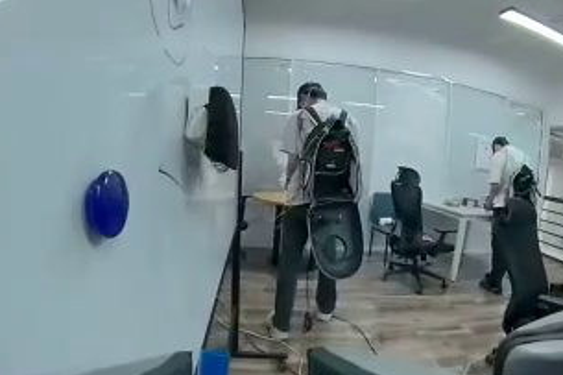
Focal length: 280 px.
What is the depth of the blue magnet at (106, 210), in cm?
11.4
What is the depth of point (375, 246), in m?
3.187
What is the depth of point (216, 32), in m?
0.391
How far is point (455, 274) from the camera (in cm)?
252.9
